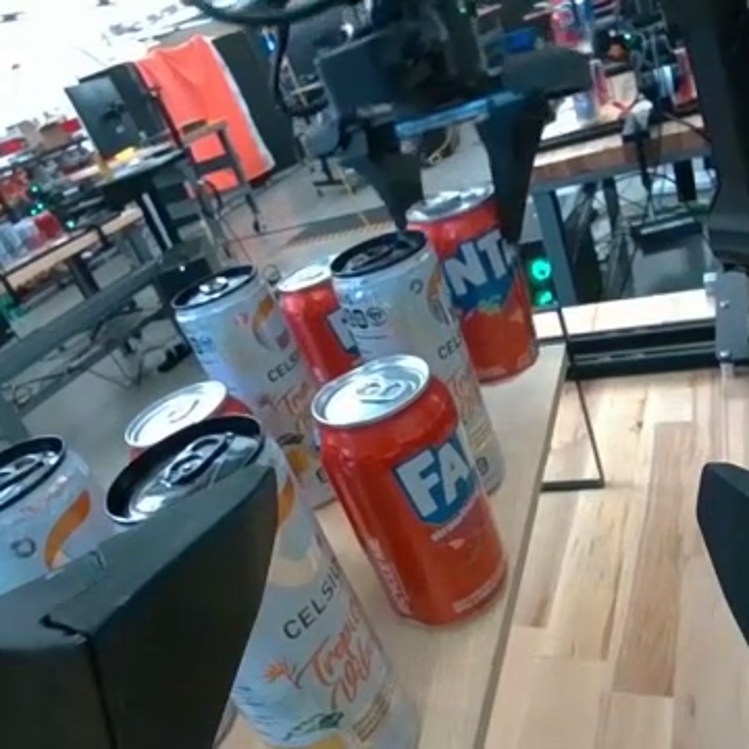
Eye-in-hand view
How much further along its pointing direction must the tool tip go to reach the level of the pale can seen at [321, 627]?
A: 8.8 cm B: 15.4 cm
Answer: A
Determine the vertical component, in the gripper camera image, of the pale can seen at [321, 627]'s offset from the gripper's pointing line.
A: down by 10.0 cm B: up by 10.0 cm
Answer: A
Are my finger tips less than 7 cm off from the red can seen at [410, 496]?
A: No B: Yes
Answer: A
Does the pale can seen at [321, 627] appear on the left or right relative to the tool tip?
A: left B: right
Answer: A
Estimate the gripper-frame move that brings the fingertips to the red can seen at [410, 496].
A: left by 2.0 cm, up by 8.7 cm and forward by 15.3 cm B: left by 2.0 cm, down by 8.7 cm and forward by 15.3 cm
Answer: B
